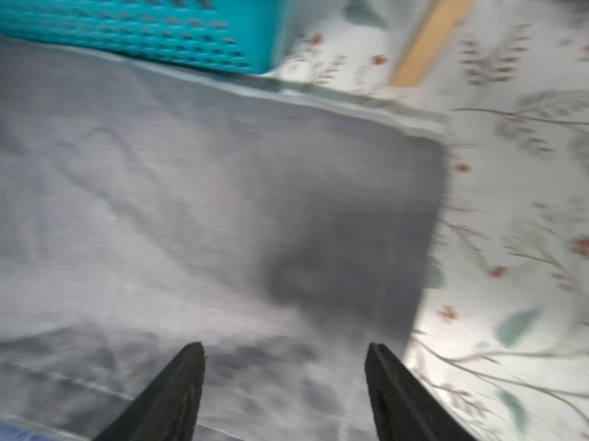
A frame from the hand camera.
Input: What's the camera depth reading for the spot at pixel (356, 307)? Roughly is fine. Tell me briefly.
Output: Looks like 15 cm.
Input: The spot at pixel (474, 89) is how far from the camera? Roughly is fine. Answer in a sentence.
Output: It's 16 cm away.
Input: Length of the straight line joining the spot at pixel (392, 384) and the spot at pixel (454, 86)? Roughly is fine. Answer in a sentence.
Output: That's roughly 17 cm.
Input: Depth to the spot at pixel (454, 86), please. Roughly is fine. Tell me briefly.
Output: Close to 16 cm.
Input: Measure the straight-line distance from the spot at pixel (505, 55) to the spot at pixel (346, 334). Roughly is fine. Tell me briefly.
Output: Around 19 cm, point to point.
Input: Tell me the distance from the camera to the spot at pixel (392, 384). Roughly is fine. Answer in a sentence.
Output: It's about 7 cm away.
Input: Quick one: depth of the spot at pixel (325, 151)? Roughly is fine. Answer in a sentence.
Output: Its depth is about 16 cm.
